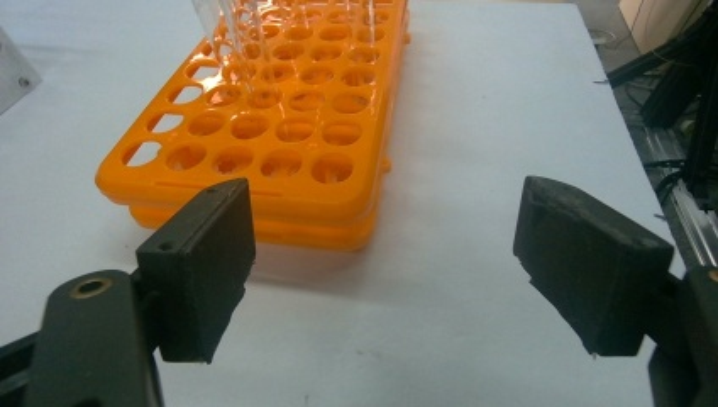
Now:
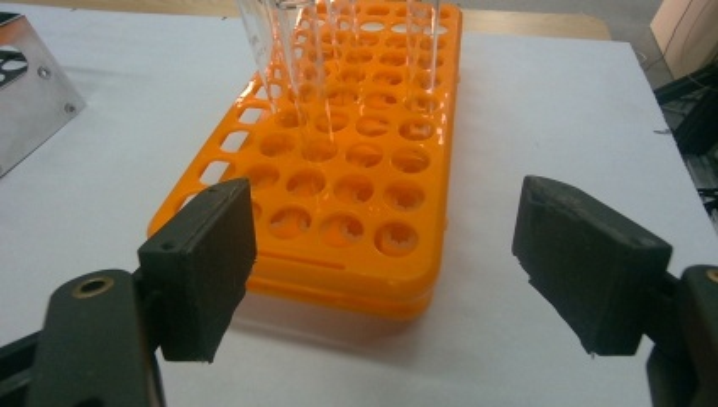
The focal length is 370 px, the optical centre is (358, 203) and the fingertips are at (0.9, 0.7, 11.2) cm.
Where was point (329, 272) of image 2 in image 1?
[266, 199]
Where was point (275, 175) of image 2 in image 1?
[220, 122]
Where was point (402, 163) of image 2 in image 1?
[341, 106]
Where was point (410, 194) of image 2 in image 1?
[348, 131]
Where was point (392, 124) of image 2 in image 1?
[334, 74]
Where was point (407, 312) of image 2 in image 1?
[348, 242]
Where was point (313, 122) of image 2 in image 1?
[258, 75]
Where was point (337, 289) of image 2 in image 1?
[273, 215]
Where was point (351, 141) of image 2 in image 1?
[294, 89]
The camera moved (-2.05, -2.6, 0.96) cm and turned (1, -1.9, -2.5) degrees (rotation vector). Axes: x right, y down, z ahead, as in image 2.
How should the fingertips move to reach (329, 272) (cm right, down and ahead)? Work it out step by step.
In image 1: (266, 199)
Lens distortion: small
Corrected for the turn = (266, 199) rotated by (-1, 1.9, 2.5) degrees = (279, 202)
Disparity in y = 202 - 272 = -70 px
Pixels from centre = 202 - 203 = -1 px
Depth = (focal length * move down - pixels from centre * move ahead) / disparity = (370 * (-2.6) - (-1) * 0.96) / (-70) = (-962 - (-0.96)) / (-70) = -961.04 / (-70) = 13.7 cm
Right of the camera = (x - centre x) * depth / focal length = (329 - 358) * 13.7 / 370 = -1.1 cm
Down from the camera = (y - centre y) * depth / focal length = (272 - 203) * 13.7 / 370 = 2.6 cm
Offset = (right, down, depth) - fingertips = (-1.1, 2.6, 13.7) - (0.9, 0.7, 11.2) = (-2.0, 1.9, 2.5) cm
Would closing now pinch that exact spot? no
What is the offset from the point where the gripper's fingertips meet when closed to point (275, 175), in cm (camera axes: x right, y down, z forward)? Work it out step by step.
In image 1: (220, 122)
Lens distortion: small
Corrected for the turn = (220, 122) rotated by (-1, 1.9, 2.5) degrees = (238, 124)
Disparity in y = 124 - 175 = -51 px
Pixels from centre = 124 - 203 = -79 px
Depth = (focal length * move down - pixels from centre * move ahead) / disparity = (370 * (-2.6) - (-79) * 0.96) / (-51) = (-962 - (-75.84)) / (-51) = -886.16 / (-51) = 17.4 cm
Right of the camera = (x - centre x) * depth / focal length = (275 - 358) * 17.4 / 370 = -3.9 cm
Down from the camera = (y - centre y) * depth / focal length = (175 - 203) * 17.4 / 370 = -1.3 cm
Offset = (right, down, depth) - fingertips = (-3.9, -1.3, 17.4) - (0.9, 0.7, 11.2) = (-4.8, -2.0, 6.2) cm
Would closing now pinch that exact spot? no
